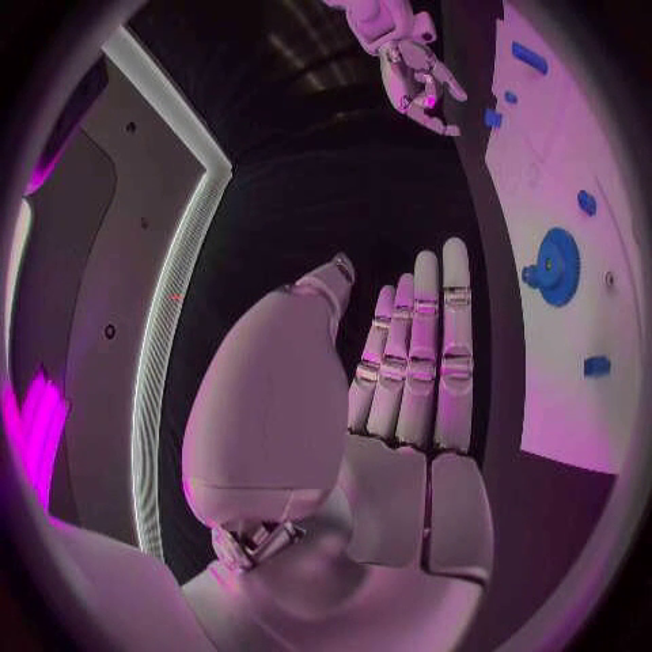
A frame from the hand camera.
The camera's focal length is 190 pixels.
nearer of the spot at (186, 241) and the spot at (234, 166) = spot at (186, 241)
dist the spot at (186, 241) to the spot at (234, 166) (m) = 0.73
